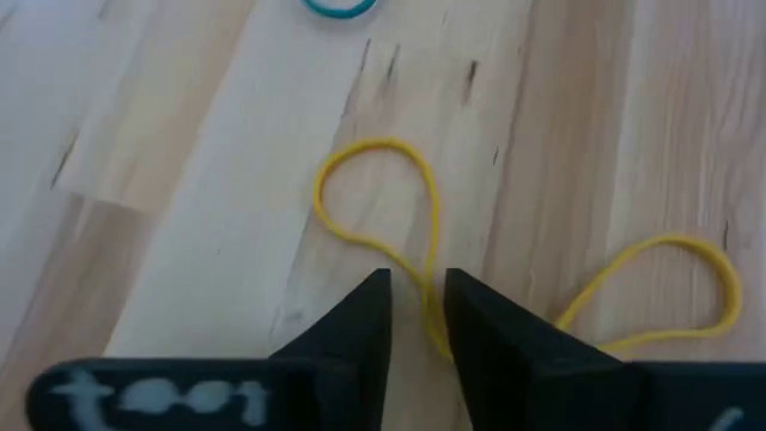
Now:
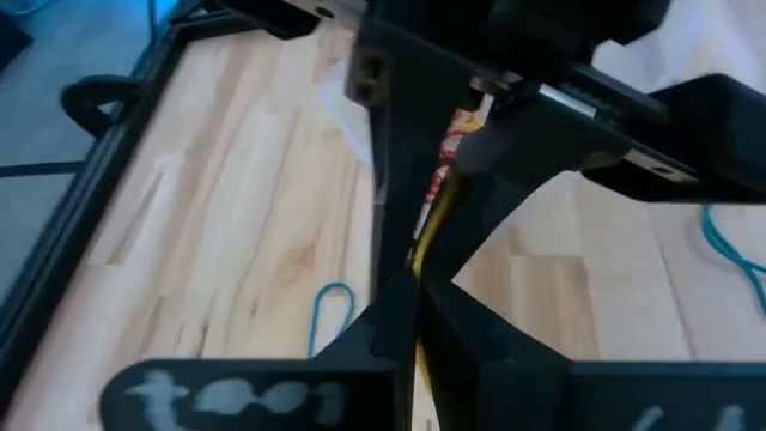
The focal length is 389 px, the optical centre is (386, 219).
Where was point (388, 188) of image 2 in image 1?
moved
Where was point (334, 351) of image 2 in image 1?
on the gripper
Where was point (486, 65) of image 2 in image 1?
moved
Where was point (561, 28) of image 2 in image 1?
moved
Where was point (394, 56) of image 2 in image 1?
moved
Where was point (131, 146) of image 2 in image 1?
out of view
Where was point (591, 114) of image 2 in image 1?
out of view
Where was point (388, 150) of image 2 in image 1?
moved
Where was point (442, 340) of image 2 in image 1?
on the gripper
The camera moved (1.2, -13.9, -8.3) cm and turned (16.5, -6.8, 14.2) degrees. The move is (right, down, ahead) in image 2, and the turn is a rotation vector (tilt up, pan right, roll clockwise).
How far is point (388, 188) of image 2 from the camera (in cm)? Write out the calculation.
In image 1: it moved, so can't triangulate
Estimated depth ≈ 10.5 cm
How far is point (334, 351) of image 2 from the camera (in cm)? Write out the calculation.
In image 1: it moves with the camera, so can't triangulate
Estimated depth ≈ 6.2 cm
